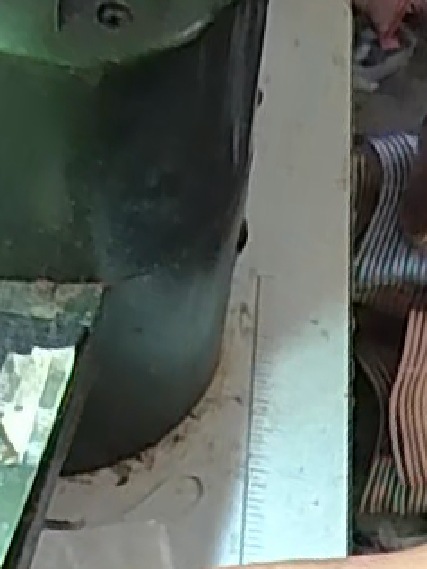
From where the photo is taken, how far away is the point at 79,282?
45.9cm

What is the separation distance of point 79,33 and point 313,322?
1.190 feet

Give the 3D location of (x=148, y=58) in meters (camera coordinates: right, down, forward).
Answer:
(-0.024, -0.083, 0.380)

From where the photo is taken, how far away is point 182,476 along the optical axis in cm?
61.2

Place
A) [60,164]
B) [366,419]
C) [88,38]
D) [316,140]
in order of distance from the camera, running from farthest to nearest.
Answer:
[366,419], [316,140], [60,164], [88,38]

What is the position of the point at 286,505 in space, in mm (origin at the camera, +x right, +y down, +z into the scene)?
(44, 135, 607)

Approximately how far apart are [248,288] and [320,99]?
8.29 inches

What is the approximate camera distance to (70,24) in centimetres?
37.0

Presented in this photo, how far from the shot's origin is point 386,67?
1953mm

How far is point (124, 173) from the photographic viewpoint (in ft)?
1.381

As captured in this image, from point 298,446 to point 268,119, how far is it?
29.0 centimetres

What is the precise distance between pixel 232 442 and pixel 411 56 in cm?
147.7

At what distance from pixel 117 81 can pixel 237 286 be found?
0.327 meters

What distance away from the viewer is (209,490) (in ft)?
2.000

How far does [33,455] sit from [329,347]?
314 mm

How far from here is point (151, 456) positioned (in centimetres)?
61.7

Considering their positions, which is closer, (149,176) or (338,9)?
(149,176)

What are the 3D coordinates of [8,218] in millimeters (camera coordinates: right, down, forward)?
(-88, -28, 433)

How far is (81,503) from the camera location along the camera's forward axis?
59.3 centimetres

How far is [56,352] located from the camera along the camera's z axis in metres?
0.437

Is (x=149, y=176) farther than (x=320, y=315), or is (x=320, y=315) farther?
(x=320, y=315)

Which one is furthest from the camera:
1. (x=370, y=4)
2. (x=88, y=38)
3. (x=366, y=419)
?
(x=370, y=4)
